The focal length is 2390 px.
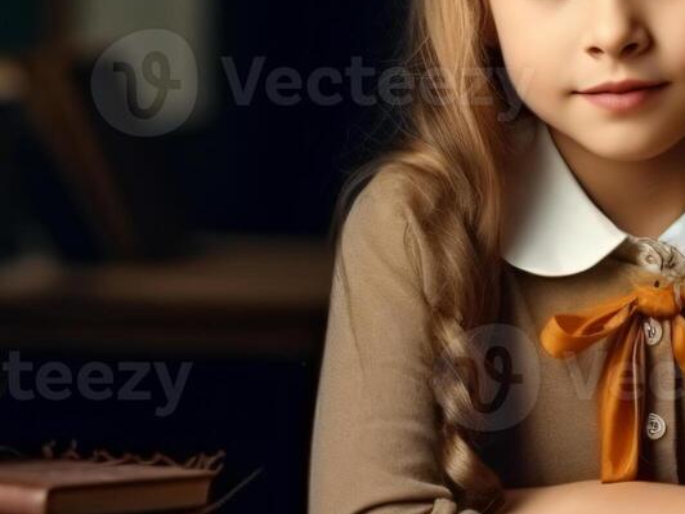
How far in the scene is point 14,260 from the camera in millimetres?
3957

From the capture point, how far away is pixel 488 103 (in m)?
1.91

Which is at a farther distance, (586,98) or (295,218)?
(295,218)

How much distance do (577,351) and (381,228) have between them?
180mm

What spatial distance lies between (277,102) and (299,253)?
855mm

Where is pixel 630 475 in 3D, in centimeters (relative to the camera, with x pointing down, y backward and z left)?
(17, -184, -22)

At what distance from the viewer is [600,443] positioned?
1.87 meters

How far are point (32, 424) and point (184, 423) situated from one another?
0.24m

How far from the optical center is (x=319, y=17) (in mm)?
5000

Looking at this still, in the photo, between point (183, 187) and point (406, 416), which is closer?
point (406, 416)

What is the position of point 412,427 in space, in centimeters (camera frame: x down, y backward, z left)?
(13, -178, -5)

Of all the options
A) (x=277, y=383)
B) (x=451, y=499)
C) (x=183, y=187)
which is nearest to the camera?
(x=451, y=499)

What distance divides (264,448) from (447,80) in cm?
116

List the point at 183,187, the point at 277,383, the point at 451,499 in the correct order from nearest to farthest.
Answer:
1. the point at 451,499
2. the point at 277,383
3. the point at 183,187

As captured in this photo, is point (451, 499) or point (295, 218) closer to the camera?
point (451, 499)

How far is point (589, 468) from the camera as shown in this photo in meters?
1.88

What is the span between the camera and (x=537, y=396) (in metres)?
1.87

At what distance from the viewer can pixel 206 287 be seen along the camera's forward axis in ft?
11.4

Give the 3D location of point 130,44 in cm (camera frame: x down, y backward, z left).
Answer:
(-42, -473, 41)

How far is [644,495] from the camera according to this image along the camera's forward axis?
1759 mm

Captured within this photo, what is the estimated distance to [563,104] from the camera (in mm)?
1794

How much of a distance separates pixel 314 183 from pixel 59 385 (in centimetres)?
209

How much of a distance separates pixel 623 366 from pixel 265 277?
1.86 meters
